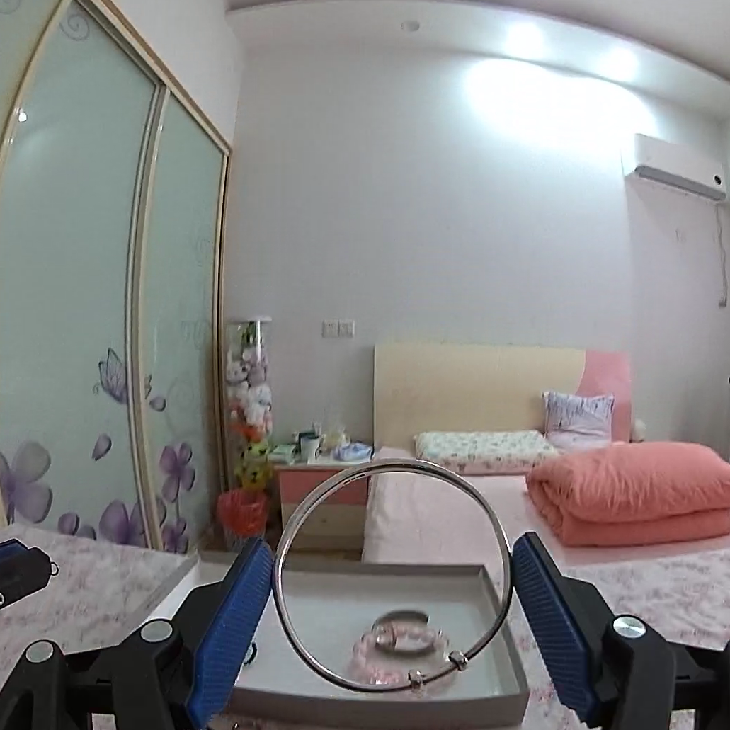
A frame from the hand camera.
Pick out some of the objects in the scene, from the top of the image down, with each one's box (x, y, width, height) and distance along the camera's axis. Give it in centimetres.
- white air conditioner: [624, 134, 103, 67]; 199.1 cm
- floral pillow: [543, 391, 72, 61]; 218.1 cm
- floral pillow: [415, 430, 144, 45]; 193.7 cm
- pink nightstand: [274, 457, 96, 95]; 209.5 cm
- red trash bin: [217, 489, 52, 63]; 199.3 cm

